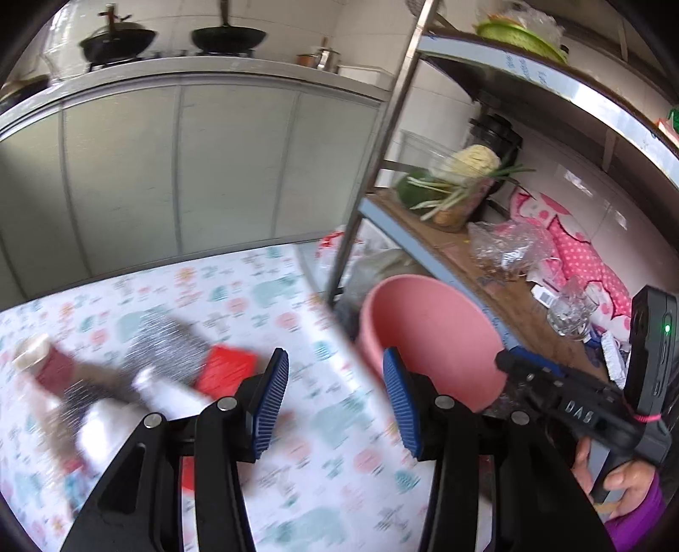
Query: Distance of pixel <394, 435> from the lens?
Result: 8.2 inches
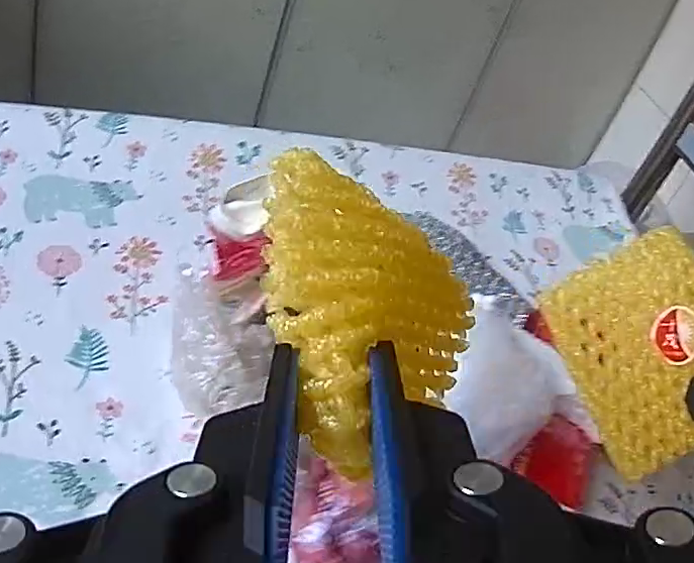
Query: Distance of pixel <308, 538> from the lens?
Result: 8.3 inches
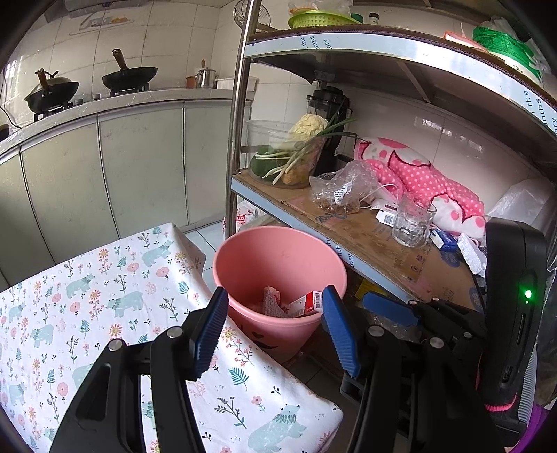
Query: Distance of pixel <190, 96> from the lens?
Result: 29.3 inches
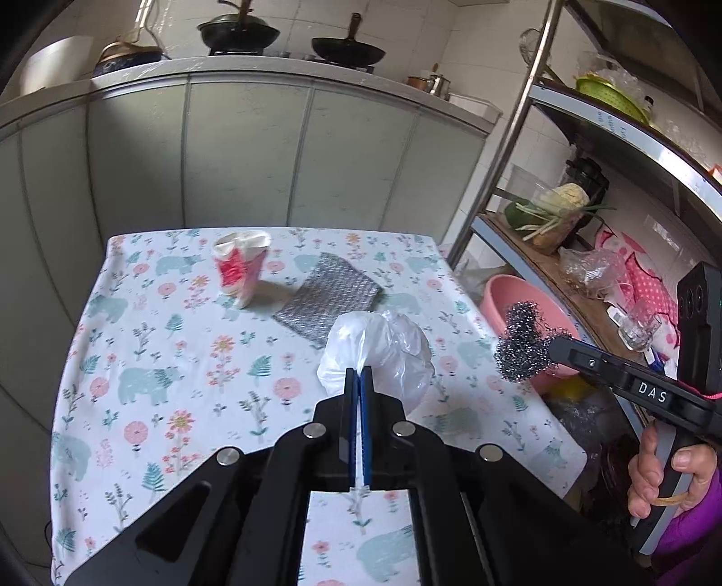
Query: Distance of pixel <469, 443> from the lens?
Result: 8.7 inches
